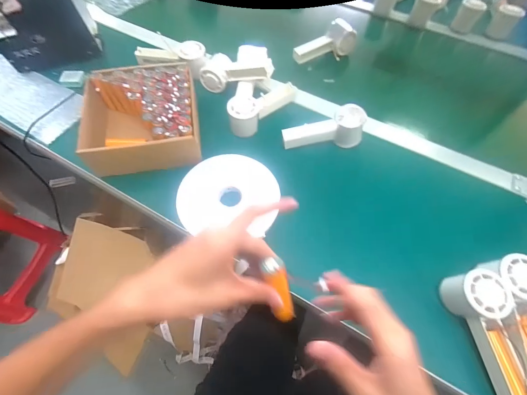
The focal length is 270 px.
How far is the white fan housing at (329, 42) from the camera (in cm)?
62.3
